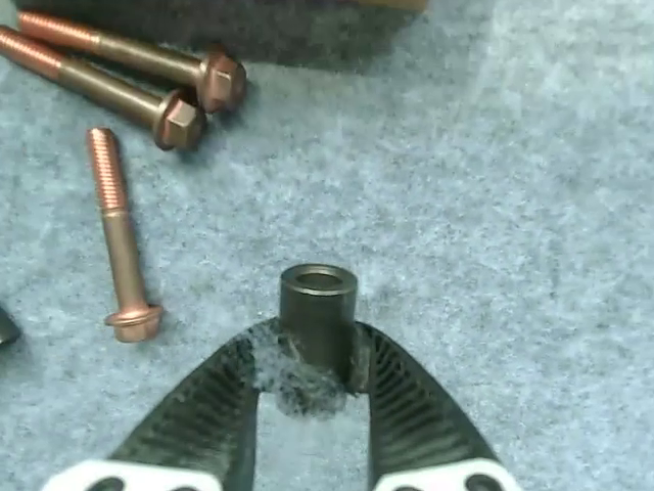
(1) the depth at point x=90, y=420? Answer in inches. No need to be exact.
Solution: The depth is 7 in.
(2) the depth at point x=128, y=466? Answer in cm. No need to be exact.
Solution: It's about 7 cm away.
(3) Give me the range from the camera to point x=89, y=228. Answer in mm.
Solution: Close to 170 mm.
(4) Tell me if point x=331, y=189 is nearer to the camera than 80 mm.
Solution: no
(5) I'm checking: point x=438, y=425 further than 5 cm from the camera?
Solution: yes
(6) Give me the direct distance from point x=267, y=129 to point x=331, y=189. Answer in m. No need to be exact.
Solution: It comes to 0.03 m.
